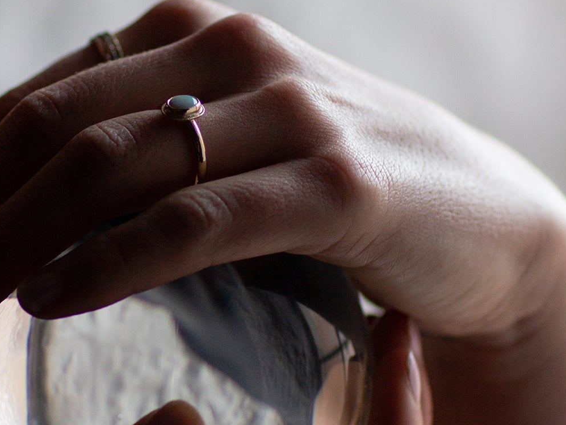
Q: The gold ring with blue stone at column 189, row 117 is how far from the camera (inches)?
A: 10.7 in.
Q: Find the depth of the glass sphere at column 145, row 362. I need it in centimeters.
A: 26.7 cm.
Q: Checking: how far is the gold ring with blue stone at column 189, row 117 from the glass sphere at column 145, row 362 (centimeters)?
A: 4.5 cm.
